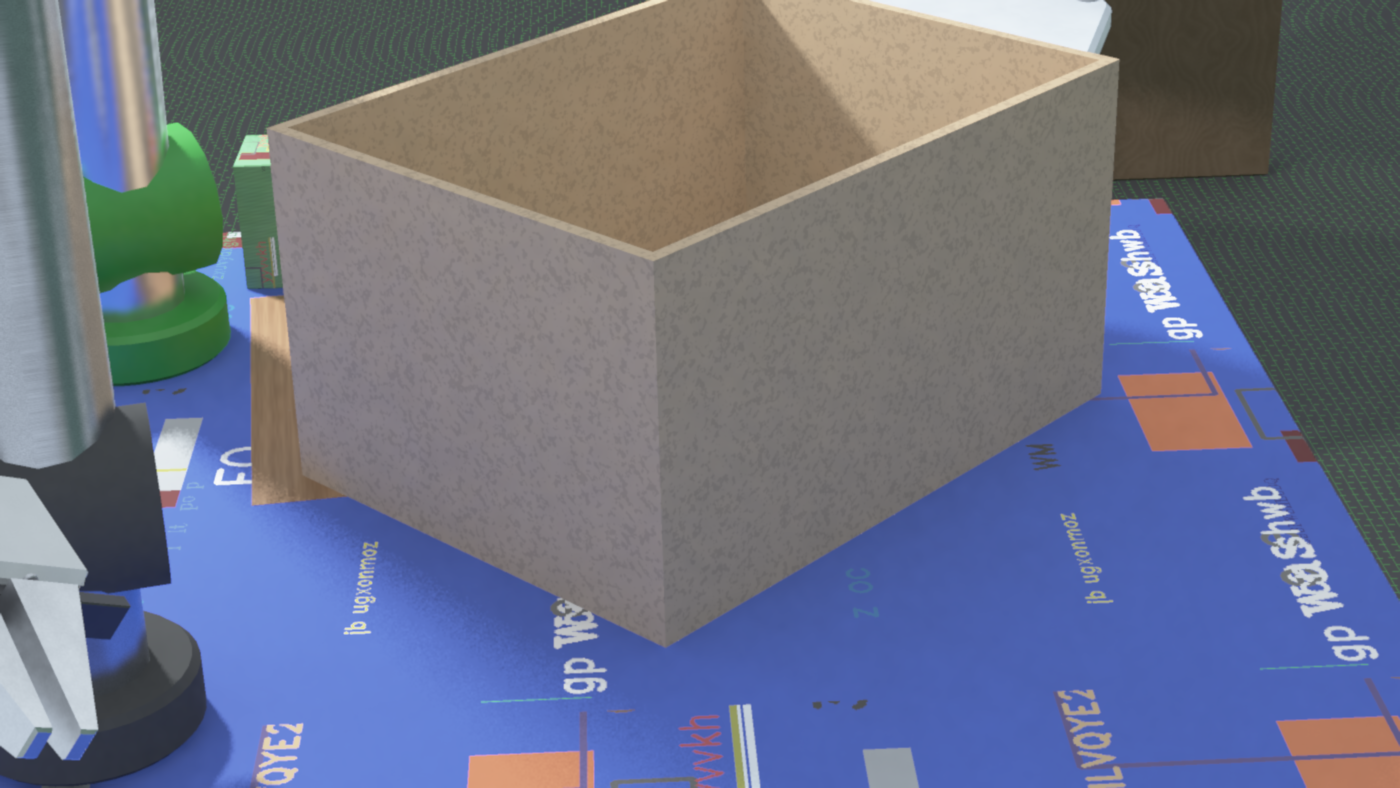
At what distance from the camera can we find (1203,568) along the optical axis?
1359 millimetres

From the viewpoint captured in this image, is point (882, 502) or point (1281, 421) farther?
point (1281, 421)

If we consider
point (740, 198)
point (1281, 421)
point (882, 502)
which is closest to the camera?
point (882, 502)

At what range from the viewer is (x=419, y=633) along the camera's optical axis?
4.315 ft

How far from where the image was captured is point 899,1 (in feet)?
9.27

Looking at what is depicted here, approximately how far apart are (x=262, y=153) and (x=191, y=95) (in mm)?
2364

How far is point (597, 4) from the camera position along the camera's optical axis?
4404mm

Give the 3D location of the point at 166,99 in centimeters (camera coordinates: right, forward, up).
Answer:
(-86.1, 398.6, 47.6)

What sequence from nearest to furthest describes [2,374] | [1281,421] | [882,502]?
[2,374] → [882,502] → [1281,421]

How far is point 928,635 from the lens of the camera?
130.2 cm

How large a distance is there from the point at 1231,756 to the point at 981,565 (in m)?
0.21

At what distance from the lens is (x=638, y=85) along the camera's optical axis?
5.222 ft

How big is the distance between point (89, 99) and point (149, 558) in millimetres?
465

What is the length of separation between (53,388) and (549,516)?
0.29 meters

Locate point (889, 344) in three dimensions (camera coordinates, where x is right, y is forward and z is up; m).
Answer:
(0.105, 1.369, 0.027)

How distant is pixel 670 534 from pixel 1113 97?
0.41 m

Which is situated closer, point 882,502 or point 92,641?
point 92,641

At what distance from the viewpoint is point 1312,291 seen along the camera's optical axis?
3199mm

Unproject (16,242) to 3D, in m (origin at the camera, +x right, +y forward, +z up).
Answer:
(-0.312, 1.125, 0.069)

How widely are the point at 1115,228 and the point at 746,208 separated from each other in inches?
11.34

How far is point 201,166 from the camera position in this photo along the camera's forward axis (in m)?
1.59

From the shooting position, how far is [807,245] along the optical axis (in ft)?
4.23

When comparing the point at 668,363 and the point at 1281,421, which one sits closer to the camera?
the point at 668,363
